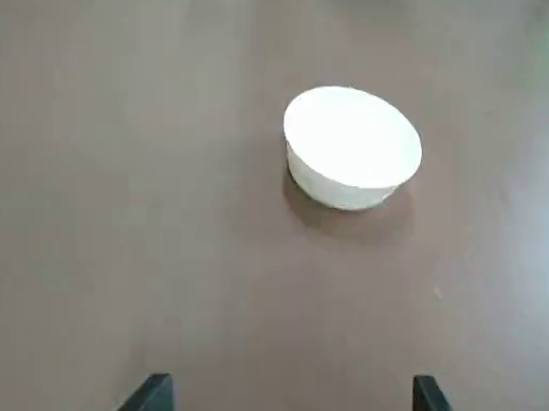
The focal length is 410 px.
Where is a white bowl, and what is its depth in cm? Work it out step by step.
Pixel: (352, 147)
Opposite edges: (352, 88), (352, 210)
Size in the image = 210 − 88 = 122 px
Real size ≈ 11.1 cm
Depth = focal length × real size / size in the image = 410 × 11.1 / 122 = 37.3 cm
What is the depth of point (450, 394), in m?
0.285
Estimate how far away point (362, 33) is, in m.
0.514
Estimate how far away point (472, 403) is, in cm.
28.5
